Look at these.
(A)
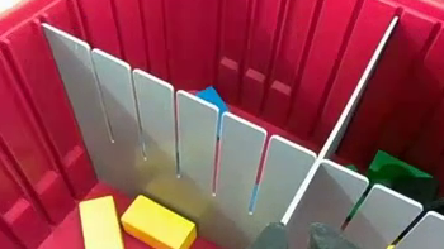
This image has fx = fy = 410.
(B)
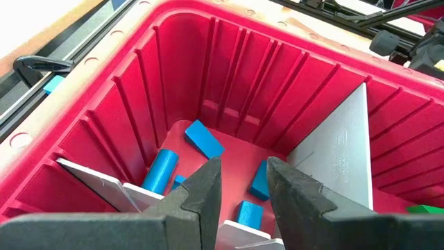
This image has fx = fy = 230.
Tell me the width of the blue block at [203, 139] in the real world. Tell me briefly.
Around 1.3 in, I'd say.

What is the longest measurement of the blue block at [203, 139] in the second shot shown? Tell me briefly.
Roughly 2.7 in at its longest.

